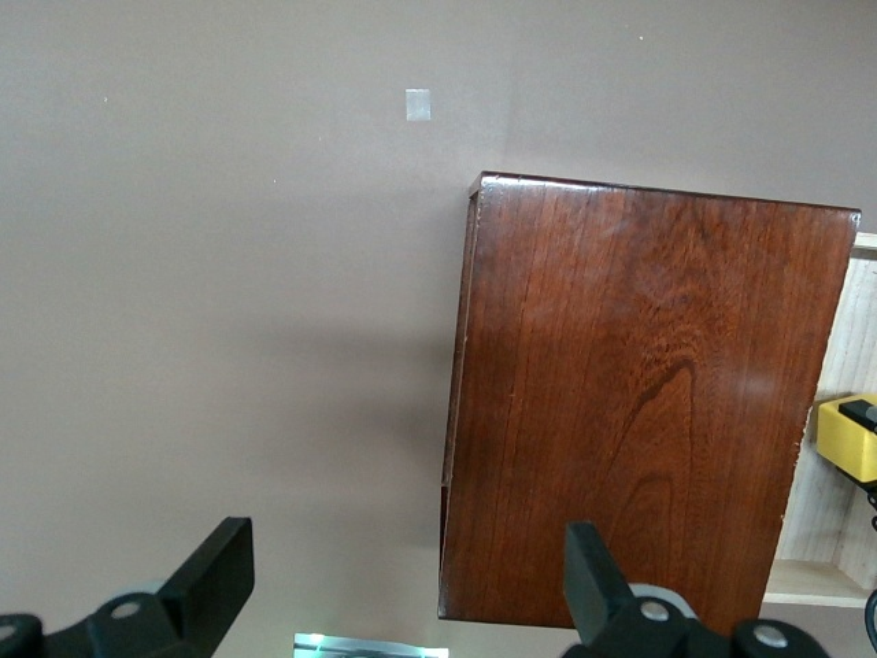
Looking down the gripper's axis, the fingertips are behind the yellow block by 10.5 in.
Relative to the gripper, the yellow block is on the right.
